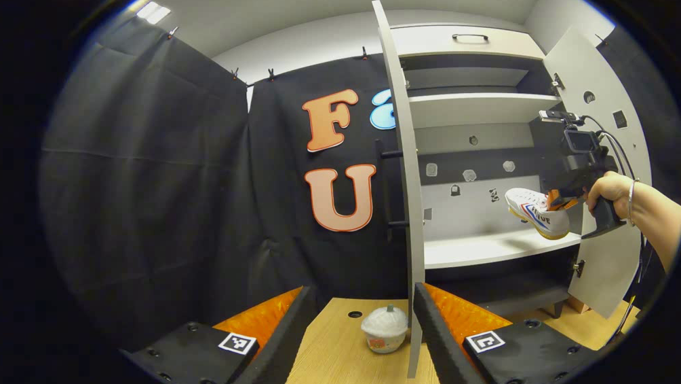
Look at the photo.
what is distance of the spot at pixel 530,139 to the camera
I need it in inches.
22.9
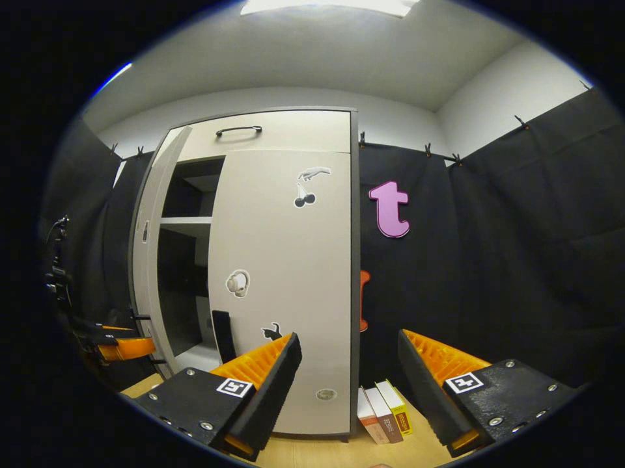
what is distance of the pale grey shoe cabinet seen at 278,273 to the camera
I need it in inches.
13.4
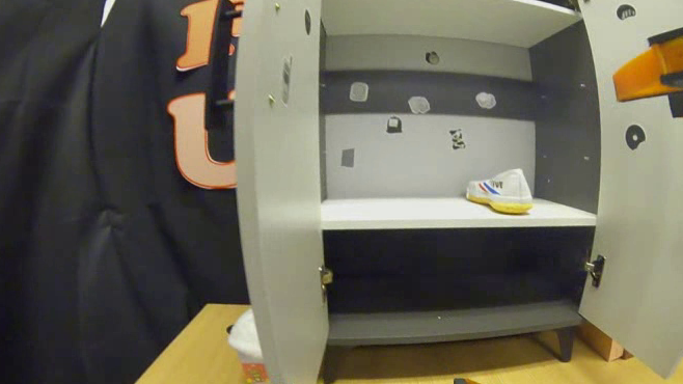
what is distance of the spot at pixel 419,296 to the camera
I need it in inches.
23.2
